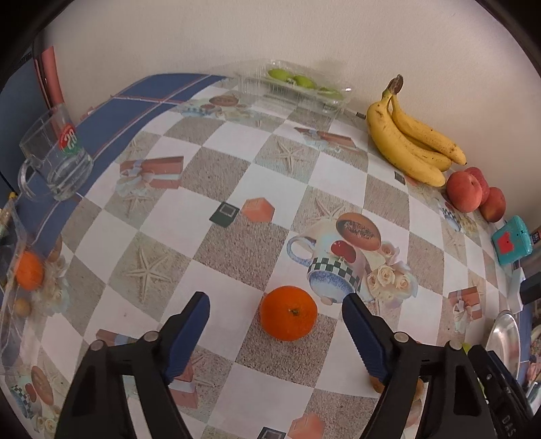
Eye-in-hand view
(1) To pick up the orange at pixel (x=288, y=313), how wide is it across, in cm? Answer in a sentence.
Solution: From the image, the width of the orange at pixel (x=288, y=313) is estimated at 3.9 cm.
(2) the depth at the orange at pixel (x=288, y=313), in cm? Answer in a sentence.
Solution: The estimated depth of the orange at pixel (x=288, y=313) from the camera is 12.5 cm.
